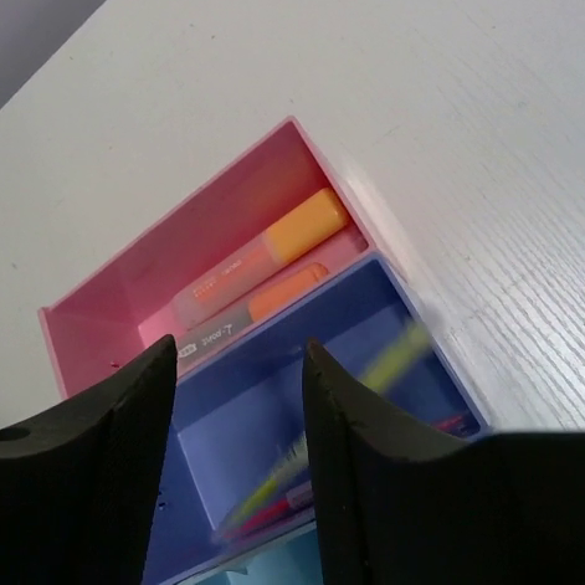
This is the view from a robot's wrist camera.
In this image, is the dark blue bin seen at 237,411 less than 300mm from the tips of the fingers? yes
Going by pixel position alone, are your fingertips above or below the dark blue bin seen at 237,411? above
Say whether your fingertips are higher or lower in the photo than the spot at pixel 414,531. higher
